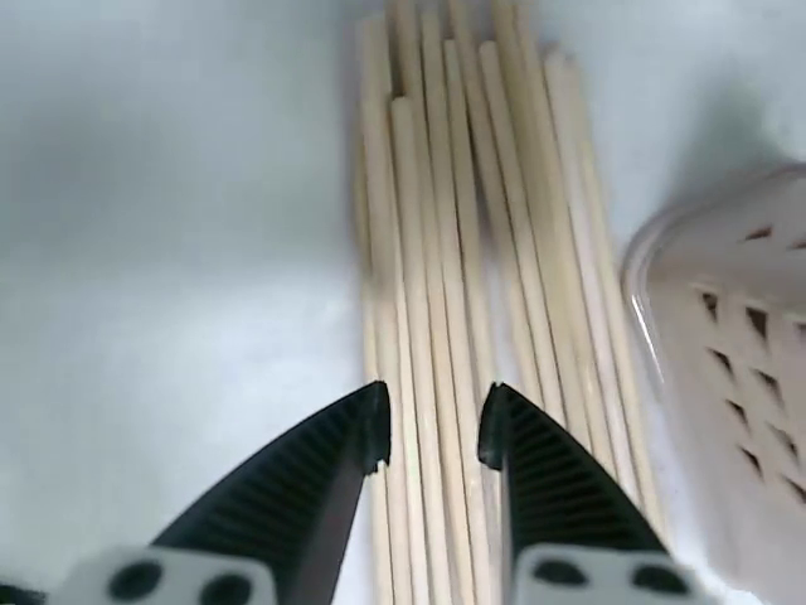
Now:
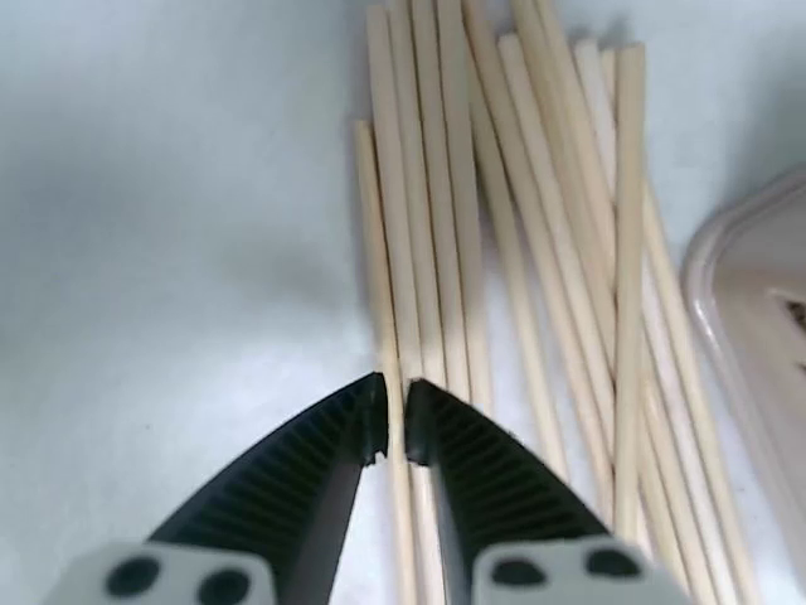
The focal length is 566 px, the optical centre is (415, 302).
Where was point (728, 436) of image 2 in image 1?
[654, 419]
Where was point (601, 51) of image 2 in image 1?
[567, 64]
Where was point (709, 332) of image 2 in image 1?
[643, 325]
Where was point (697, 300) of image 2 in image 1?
[634, 295]
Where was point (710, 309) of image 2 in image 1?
[645, 304]
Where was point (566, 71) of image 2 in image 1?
[535, 79]
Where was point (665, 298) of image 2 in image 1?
[607, 289]
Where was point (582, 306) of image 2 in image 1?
[534, 291]
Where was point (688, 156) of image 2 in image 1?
[636, 165]
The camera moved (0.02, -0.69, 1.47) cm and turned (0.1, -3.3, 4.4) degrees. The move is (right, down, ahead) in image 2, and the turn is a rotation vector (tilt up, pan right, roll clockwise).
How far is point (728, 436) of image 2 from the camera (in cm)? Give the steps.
In image 1: (654, 419)
Lens distortion: small
Corrected for the turn = (654, 419) rotated by (-0.1, 3.3, -4.4) degrees = (702, 403)
Disparity in y = 403 - 436 = -33 px
Pixels from centre = 403 - 302 = 101 px
Depth = (focal length × move down - pixels from centre × move ahead) / disparity = (566 × (-0.69) - 101 × 1.47) / (-33) = (-390.54 - 148.47) / (-33) = -539.01 / (-33) = 16.3 cm
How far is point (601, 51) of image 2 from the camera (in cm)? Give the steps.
In image 1: (567, 64)
Lens distortion: small
Corrected for the turn = (567, 64) rotated by (-0.1, 3.3, -4.4) degrees = (583, 49)
Disparity in x = 583 - 601 = -18 px
Pixels from centre = 583 - 415 = 168 px
Depth = (focal length × move right - pixels from centre × move ahead) / disparity = (566 × 0.02 - 168 × 1.47) / (-18) = (11.32 - 246.96) / (-18) = -235.64 / (-18) = 13.1 cm
